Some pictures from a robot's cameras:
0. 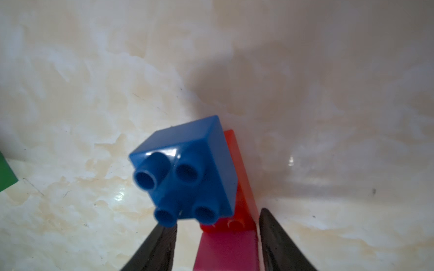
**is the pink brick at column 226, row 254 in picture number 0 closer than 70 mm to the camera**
no

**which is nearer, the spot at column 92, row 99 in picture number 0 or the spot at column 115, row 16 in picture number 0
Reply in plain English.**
The spot at column 115, row 16 in picture number 0, by the look of it.

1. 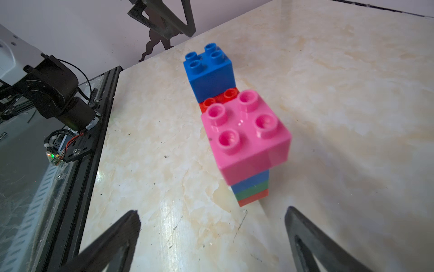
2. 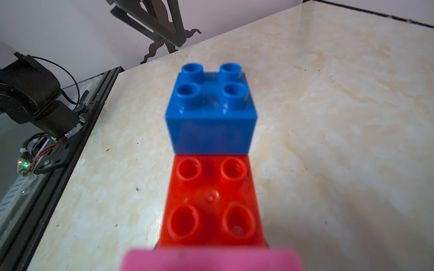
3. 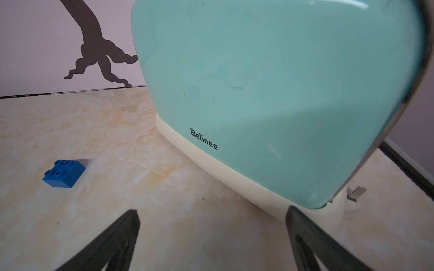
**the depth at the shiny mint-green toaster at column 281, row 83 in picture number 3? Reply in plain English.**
Its depth is about 85 mm.

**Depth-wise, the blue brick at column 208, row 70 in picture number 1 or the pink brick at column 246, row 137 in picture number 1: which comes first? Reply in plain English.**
That would be the pink brick.

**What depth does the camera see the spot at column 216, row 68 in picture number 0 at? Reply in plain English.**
It's roughly 80 mm from the lens.

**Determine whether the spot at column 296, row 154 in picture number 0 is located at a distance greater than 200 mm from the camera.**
no

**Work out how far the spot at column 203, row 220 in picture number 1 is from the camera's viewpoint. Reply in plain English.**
Estimated at 195 mm.

